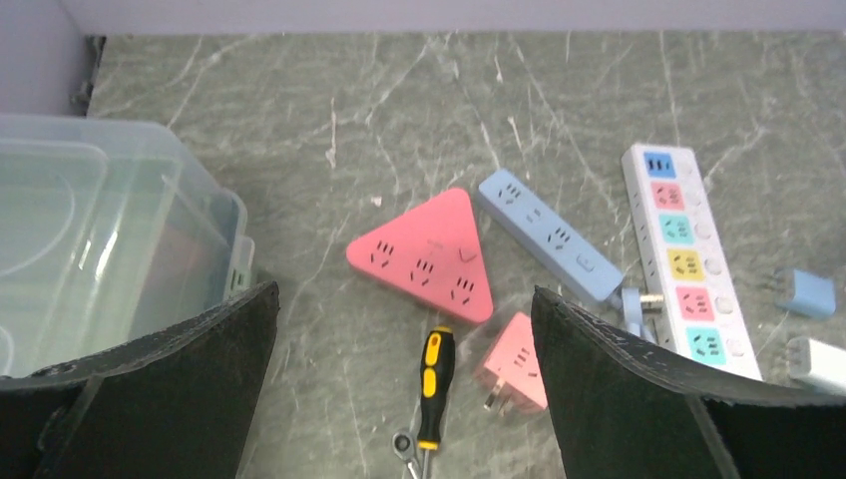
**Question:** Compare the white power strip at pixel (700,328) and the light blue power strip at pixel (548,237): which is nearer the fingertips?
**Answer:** the light blue power strip

